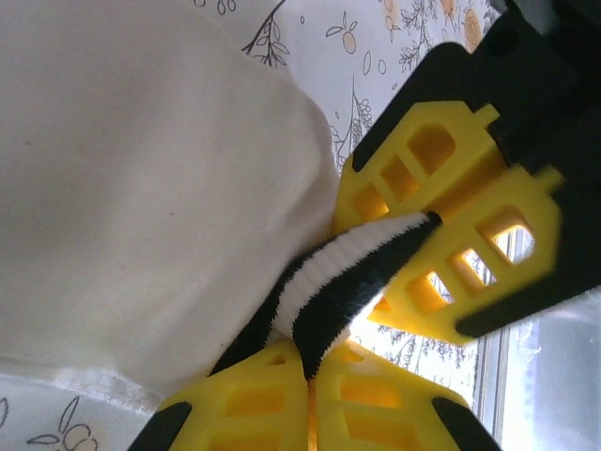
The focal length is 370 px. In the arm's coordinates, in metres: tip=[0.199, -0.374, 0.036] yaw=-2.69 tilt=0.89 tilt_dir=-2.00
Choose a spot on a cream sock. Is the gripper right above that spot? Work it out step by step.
Cream sock: at (142, 208)
Spot straight below the gripper: (259, 344)
Gap right in the picture: about -0.035 m
Gap up in the picture: about 0.039 m
Picture right, in the arm's axes = (cos(yaw), sin(yaw)) = (cos(-2.69), sin(-2.69)) = (-0.900, -0.436)
Picture up, in the arm's axes = (-sin(yaw), cos(yaw)) = (0.436, -0.900)
Move = gap right * picture right + gap up * picture up = -0.035 * (-0.900, -0.436) + 0.039 * (0.436, -0.900) = (0.049, -0.020) m
Target = tip + move = (0.199, -0.374) + (0.049, -0.020) = (0.248, -0.394) m
Distance to move = sqrt(0.049^2 + (-0.020)^2) = 0.053 m
Lined up (within 0.02 m)? 0.053 >= 0.02, so no
